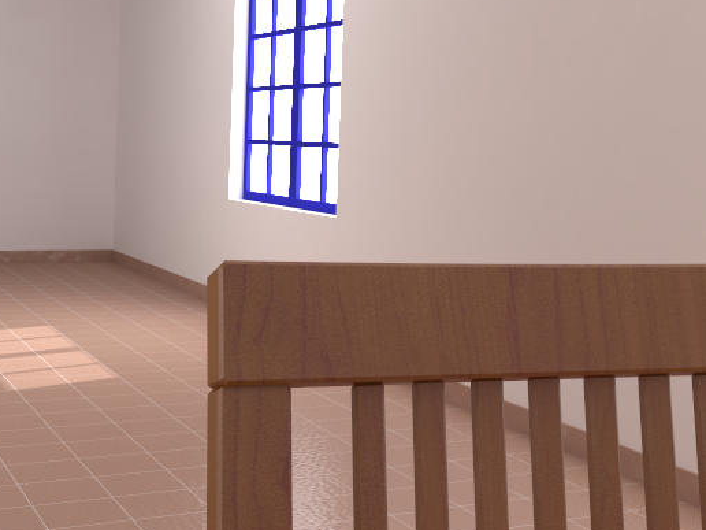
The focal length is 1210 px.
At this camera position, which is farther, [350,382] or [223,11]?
[223,11]

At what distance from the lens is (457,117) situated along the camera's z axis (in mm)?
5218

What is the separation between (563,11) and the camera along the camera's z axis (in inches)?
176

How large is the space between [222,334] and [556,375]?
0.55 ft

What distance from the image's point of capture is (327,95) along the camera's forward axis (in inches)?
266

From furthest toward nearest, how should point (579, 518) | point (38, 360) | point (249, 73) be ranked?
point (249, 73) → point (38, 360) → point (579, 518)

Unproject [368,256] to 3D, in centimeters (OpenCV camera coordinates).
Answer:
(8, -4, 605)

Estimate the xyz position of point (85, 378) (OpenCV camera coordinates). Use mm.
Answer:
(-1201, 506, 5640)

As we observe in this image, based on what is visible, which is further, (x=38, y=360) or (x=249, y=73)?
(x=249, y=73)

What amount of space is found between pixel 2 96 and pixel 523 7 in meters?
6.54

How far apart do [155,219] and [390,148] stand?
4.08 m

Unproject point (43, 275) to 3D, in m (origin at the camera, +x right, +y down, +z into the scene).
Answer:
(-2.35, 0.07, 9.48)

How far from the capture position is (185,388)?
5.48m

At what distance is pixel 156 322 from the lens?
734 cm

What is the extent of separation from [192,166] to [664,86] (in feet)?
17.0

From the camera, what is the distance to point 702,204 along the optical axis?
3799 millimetres

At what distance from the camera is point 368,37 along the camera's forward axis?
6.02 metres

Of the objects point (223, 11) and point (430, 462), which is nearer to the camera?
point (430, 462)

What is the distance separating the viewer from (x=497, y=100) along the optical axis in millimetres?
4915

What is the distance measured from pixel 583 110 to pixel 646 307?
3864 mm

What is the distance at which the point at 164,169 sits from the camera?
30.4ft

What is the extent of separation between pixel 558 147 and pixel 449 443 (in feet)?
3.88

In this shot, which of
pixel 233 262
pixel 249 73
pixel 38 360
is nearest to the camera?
pixel 233 262
